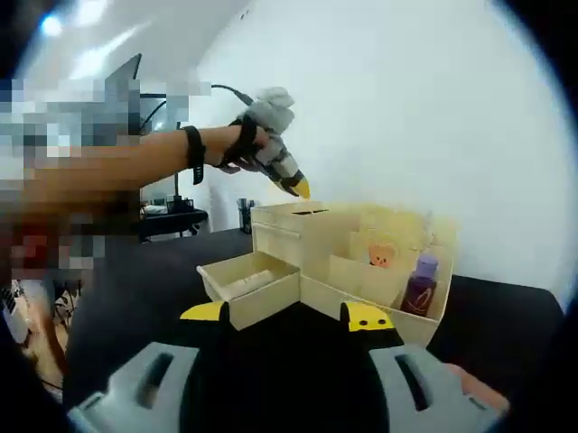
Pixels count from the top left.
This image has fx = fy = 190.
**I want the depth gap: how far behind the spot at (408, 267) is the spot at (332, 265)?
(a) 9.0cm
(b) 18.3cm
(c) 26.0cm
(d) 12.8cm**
a

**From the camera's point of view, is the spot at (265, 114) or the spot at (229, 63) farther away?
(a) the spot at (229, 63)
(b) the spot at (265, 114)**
a

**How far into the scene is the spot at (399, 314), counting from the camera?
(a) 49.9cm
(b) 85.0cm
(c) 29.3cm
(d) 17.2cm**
d

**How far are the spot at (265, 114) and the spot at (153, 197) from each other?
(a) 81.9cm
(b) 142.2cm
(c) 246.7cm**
c

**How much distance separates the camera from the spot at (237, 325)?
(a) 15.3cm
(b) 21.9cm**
b

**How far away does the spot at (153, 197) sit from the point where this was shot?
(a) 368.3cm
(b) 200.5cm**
b

